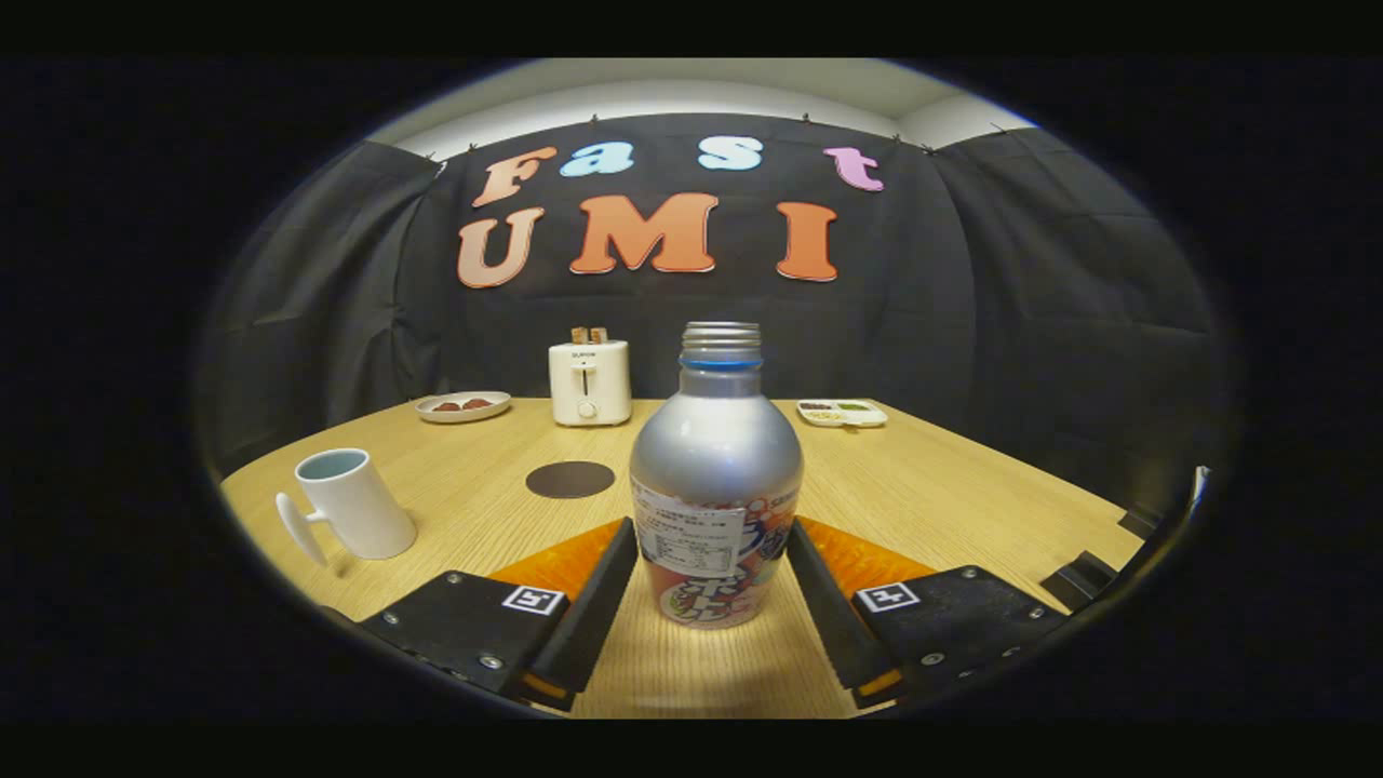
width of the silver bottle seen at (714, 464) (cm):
6.3
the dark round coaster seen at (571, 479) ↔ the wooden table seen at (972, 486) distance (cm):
45.9
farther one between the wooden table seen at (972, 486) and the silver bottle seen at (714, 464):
wooden table
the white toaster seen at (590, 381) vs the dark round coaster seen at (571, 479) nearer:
dark round coaster
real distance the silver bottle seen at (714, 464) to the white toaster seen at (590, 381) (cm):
48.8
